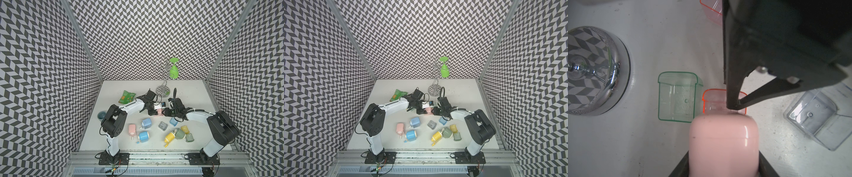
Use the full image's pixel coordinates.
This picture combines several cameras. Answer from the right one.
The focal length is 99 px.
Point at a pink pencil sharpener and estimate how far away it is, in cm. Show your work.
Pixel: (723, 145)
Edges: (689, 145), (758, 145)
Apparent span = 758 − 689 = 69 px
Actual span ≈ 5.2 cm
Depth = focal length × actual span ÷ apparent span = 99 × 5.2 ÷ 69 = 7.5 cm
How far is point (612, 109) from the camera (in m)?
0.182
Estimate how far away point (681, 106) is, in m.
0.163
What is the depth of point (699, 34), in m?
0.168
